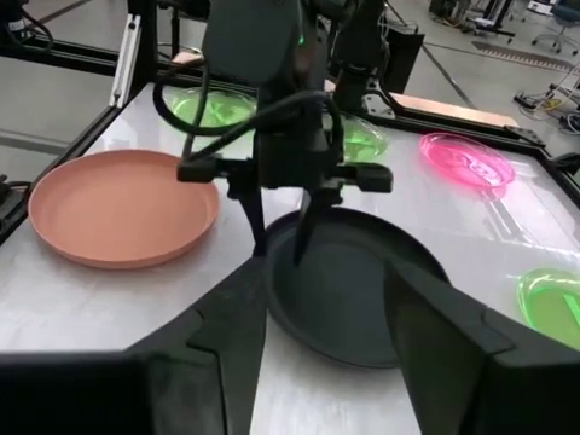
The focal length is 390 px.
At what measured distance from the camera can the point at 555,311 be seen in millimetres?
428

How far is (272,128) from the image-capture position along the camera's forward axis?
284mm

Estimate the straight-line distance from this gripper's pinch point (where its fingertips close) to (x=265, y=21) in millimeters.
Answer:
188

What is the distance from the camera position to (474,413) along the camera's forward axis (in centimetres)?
6.5

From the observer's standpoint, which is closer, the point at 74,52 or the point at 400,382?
the point at 400,382

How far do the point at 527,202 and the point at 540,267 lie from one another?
153 mm

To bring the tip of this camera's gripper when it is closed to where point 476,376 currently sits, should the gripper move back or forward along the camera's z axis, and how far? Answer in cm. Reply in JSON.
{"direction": "back", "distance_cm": 4.5}

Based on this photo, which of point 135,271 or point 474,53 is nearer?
point 135,271

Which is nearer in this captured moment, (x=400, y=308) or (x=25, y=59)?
(x=400, y=308)

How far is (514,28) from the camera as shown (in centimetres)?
524.7

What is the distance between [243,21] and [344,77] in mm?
483

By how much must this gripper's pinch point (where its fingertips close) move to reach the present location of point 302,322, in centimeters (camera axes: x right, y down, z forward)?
(0.2, 7.5, 24.3)

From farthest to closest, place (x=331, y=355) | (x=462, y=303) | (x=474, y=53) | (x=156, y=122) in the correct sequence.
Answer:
(x=474, y=53)
(x=156, y=122)
(x=331, y=355)
(x=462, y=303)

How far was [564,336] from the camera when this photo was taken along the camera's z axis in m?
0.403

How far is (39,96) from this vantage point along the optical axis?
2.285 metres

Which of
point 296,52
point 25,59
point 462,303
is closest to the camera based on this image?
point 462,303

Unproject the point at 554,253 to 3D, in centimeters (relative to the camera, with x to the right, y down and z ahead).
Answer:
(34.4, 4.6, 51.1)

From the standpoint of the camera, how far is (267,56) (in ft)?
0.785

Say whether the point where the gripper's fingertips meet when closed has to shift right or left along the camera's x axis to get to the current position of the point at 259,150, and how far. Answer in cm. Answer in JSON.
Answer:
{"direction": "left", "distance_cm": 3.3}

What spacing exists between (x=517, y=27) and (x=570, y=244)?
6.042 meters

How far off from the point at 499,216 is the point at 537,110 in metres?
3.744

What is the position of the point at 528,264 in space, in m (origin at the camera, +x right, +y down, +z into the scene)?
(0.294, 0.057, 0.484)

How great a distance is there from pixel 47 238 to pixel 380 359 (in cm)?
32.1

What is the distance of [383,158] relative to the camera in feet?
2.033

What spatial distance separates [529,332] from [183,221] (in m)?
0.389

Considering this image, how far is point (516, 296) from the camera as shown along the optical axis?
43.7cm

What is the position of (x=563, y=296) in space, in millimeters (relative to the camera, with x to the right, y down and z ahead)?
(313, 91, 449)
